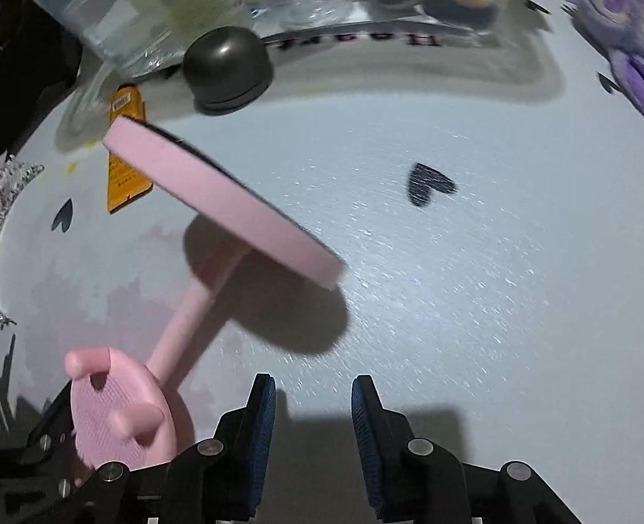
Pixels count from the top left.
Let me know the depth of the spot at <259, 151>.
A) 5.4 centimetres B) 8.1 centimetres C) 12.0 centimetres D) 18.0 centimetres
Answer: D
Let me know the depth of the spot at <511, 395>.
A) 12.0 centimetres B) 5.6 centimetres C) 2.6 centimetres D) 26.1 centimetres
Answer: A
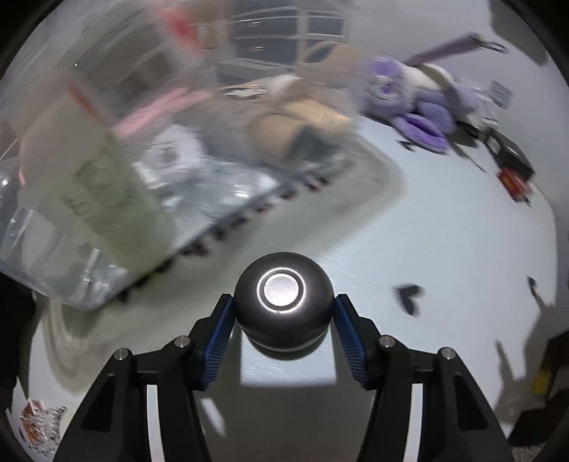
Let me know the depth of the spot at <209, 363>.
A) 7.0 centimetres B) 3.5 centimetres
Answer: A
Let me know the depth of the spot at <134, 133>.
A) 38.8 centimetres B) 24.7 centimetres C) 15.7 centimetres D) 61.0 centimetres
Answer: C
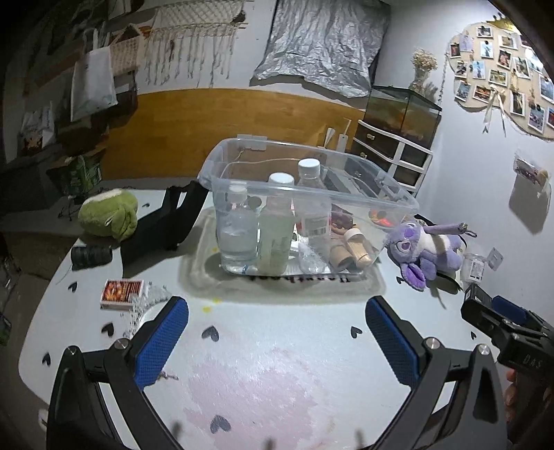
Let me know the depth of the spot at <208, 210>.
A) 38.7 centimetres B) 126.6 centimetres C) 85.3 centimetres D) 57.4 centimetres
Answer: D
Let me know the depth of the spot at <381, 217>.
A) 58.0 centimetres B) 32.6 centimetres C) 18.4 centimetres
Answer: B
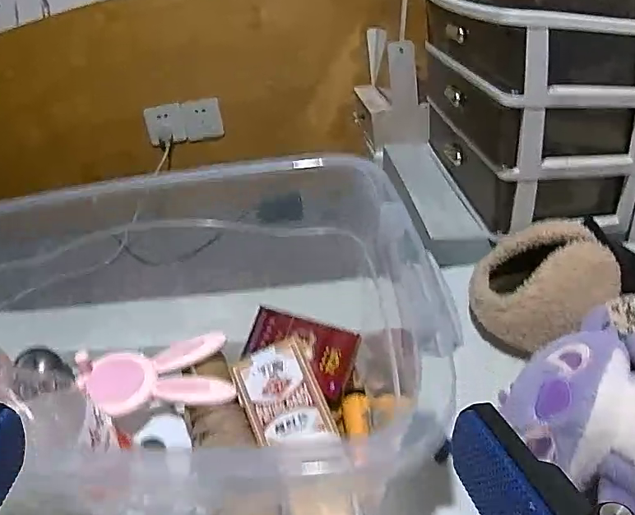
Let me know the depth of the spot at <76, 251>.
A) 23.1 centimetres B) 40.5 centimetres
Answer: B
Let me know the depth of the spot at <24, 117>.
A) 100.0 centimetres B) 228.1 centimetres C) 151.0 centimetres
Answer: A
